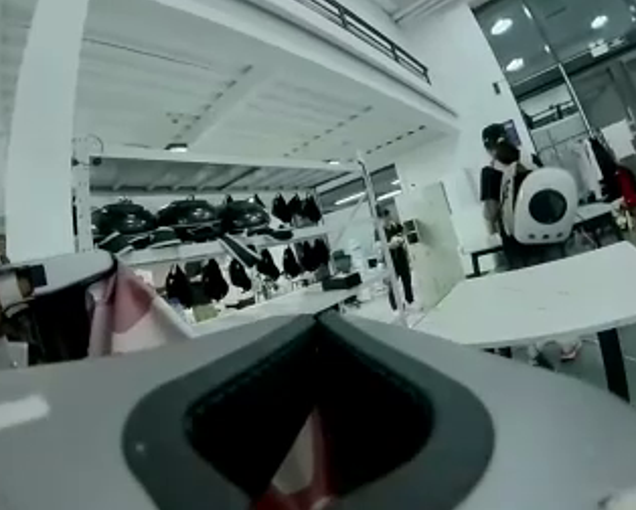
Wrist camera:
**Depth estimate for the spot at x=254, y=249, please. In meters, please. No need to be exact.**
1.4 metres

**What's the camera's distance to the spot at x=310, y=177, in meters? No need to be exact.**
2.2 metres

**What distance separates the spot at x=551, y=353 from the camera, in meters? No need to be exact.**
1.7 metres

